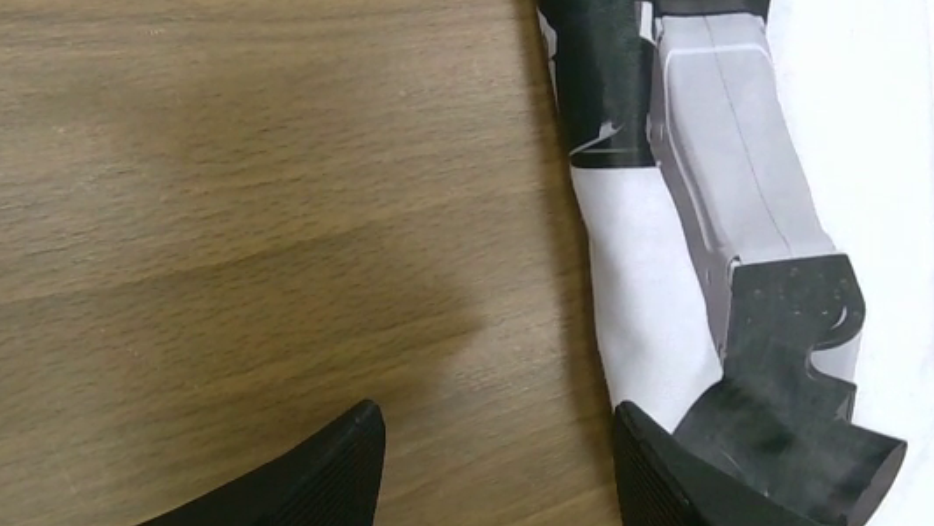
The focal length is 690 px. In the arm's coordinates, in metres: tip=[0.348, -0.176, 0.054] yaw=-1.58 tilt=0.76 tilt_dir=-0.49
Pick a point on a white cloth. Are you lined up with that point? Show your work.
White cloth: pixel (926, 16)
Where the gripper would land if lowered vertically: (442, 374)
Gap right in the image ≈ 0.150 m
Gap up in the image ≈ 0.097 m
Image right, in the arm's axes = (cos(yaw), sin(yaw)) = (cos(-1.58), sin(-1.58)) = (-0.009, -1.000)
Image up, in the arm's axes = (-sin(yaw), cos(yaw)) = (1.000, -0.009)
Move = gap right * image right + gap up * image up = 0.150 * (-0.009, -1.000) + 0.097 * (1.000, -0.009) = (0.096, -0.151) m
Target = tip + move = (0.348, -0.176) + (0.096, -0.151) = (0.444, -0.327) m
Length of the move = sqrt(0.096^2 + (-0.151)^2) = 0.179 m
Lined up (within 0.02 m)? 0.179 >= 0.02, so no
